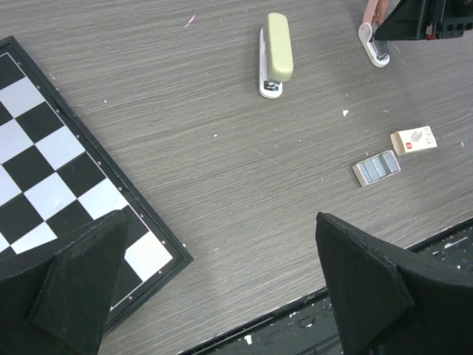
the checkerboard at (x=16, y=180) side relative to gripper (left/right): Left
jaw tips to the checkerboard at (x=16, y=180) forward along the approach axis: 11.6 cm
